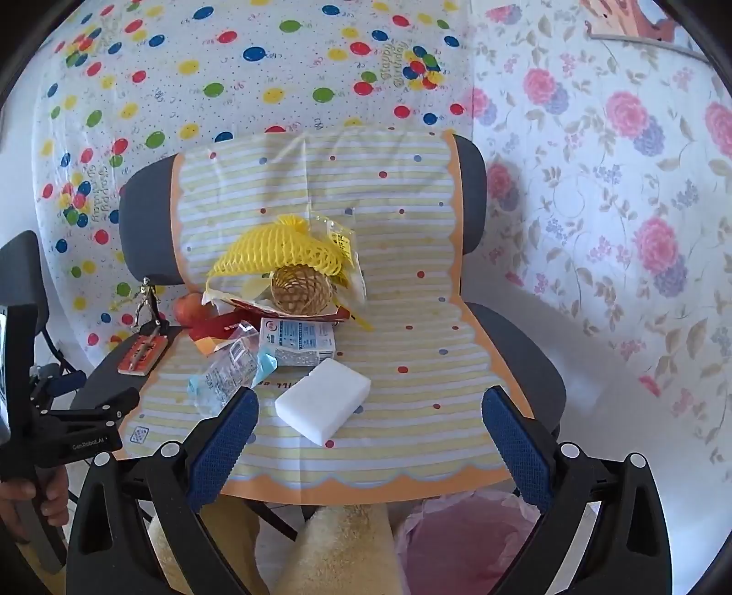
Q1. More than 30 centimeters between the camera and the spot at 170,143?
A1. yes

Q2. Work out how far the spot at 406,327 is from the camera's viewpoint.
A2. 49.8 centimeters

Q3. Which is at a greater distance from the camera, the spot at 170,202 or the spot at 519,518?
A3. the spot at 170,202

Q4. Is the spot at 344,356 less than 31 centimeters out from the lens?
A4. no

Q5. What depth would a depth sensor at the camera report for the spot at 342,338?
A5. 46.1 centimeters

